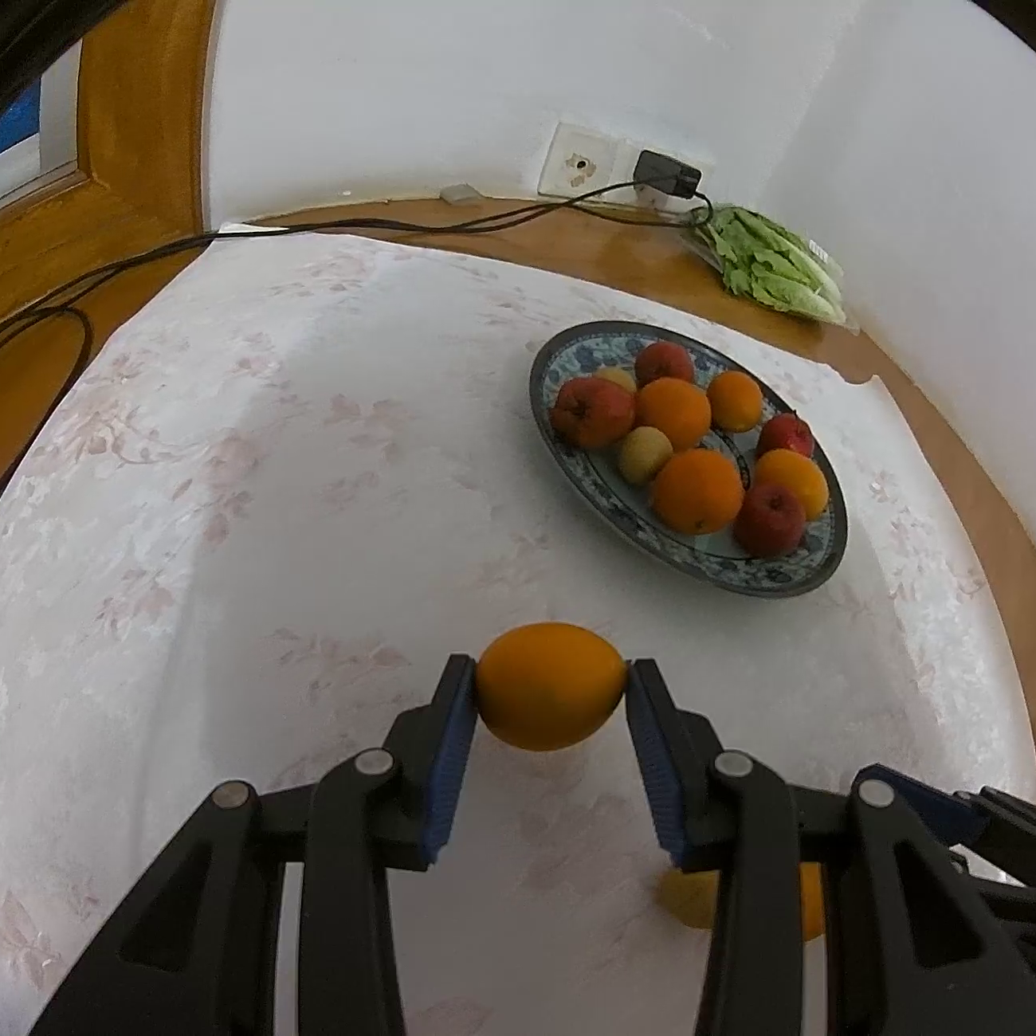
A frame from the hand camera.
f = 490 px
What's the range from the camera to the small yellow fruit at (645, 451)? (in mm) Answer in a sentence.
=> Seen from the camera, the small yellow fruit at (645, 451) lies at a depth of 189 mm.
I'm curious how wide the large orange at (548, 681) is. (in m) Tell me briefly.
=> Measured across, the large orange at (548, 681) comes to 0.03 m.
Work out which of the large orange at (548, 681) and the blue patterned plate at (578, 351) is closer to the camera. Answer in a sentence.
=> Between the large orange at (548, 681) and the blue patterned plate at (578, 351), the one more in the foreground is the large orange.
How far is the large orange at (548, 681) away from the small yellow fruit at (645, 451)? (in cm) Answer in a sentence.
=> The straight-line distance between the large orange at (548, 681) and the small yellow fruit at (645, 451) is 12 cm.
